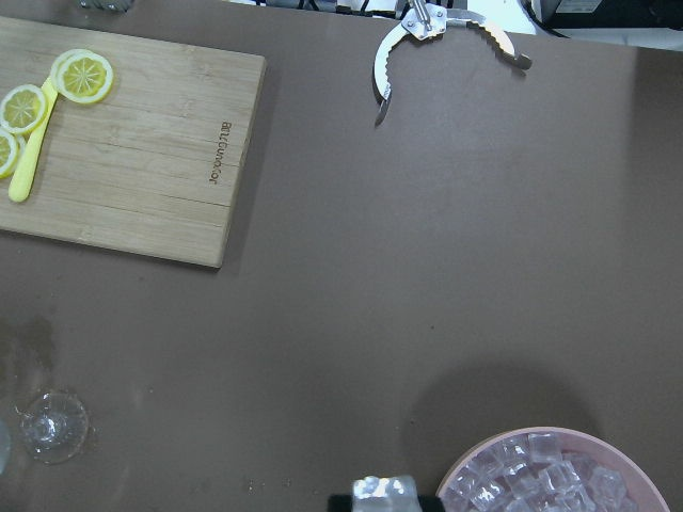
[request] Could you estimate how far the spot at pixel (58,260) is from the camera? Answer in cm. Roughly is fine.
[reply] I'd estimate 53 centimeters.
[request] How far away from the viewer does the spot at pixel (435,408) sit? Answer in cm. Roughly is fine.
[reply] The spot at pixel (435,408) sits about 49 centimeters away.
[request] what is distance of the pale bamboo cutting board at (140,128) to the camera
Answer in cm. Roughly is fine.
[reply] Around 54 centimeters.
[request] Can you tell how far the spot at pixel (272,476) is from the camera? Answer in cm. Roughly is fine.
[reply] Roughly 48 centimeters.
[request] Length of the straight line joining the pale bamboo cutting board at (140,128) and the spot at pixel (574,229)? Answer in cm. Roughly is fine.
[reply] Looks like 48 centimeters.
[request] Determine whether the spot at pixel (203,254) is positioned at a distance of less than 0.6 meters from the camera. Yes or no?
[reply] Yes.
